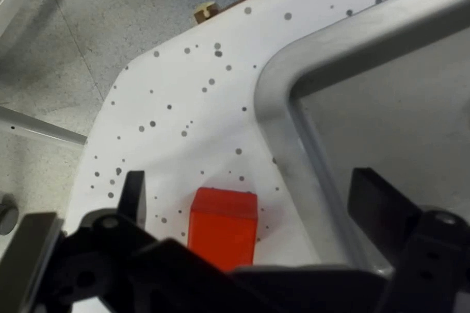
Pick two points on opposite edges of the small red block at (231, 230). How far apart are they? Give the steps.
Physical span ≈ 2.8 cm
Edge pixels: (188, 225), (256, 233)
Span in the image = sqrt((256 - 188)^2 + (233 - 225)^2) = 68 px
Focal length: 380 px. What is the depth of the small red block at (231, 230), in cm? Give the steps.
Distance from the camera = focal length * physical span / span in the image = 380 * 2.8 / 68 = 15.6 cm
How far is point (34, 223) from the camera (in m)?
0.111
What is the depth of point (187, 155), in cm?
18.2
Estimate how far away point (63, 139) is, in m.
0.668
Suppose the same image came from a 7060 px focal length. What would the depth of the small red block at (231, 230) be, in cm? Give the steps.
Distance from the camera = focal length * physical span / span in the image = 7060 * 2.8 / 68 = 290.7 cm
